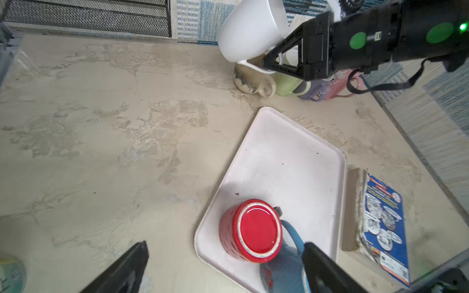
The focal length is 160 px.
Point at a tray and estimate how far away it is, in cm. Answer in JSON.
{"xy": [287, 168], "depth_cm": 40.5}
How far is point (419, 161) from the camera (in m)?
0.534
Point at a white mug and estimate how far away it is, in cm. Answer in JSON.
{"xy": [254, 27], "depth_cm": 23.7}
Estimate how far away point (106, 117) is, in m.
0.363
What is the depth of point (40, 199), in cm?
27.4
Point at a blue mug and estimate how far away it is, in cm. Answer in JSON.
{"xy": [282, 273], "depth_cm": 24.4}
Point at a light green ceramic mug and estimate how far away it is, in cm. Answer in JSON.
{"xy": [287, 82], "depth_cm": 47.0}
